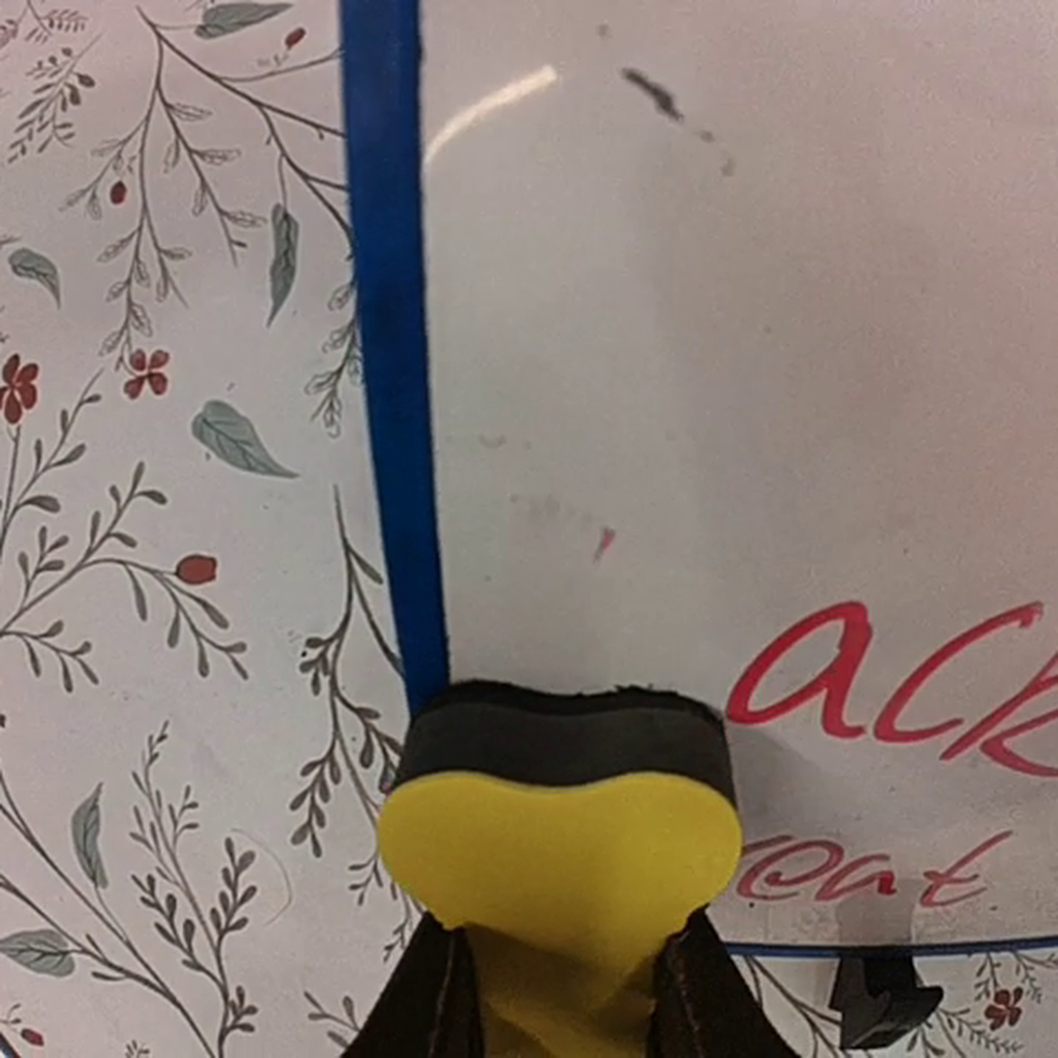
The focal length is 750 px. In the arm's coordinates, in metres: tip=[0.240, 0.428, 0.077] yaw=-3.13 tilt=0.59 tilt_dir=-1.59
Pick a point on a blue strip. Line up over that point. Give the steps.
Blue strip: at (382, 54)
Where the gripper would land: (565, 911)
Error right in the image ≈ -0.012 m
Error up in the image ≈ 0.076 m
Image right, in the arm's axes = (cos(yaw), sin(yaw)) = (cos(-3.13), sin(-3.13)) = (-1.000, -0.012)
Image up, in the arm's axes = (-sin(yaw), cos(yaw)) = (0.012, -1.000)
Move = error right × image right + error up × image up = -0.012 × (-1.000, -0.012) + 0.076 × (0.012, -1.000) = (0.013, -0.076) m
Goal = tip + move = (0.240, 0.428) + (0.013, -0.076) = (0.253, 0.352) m
Length of the move = √(0.013² + (-0.076)²) = 0.077 m
Lined up before the move (within 0.02 m)? 0.077 ≥ 0.02, so no
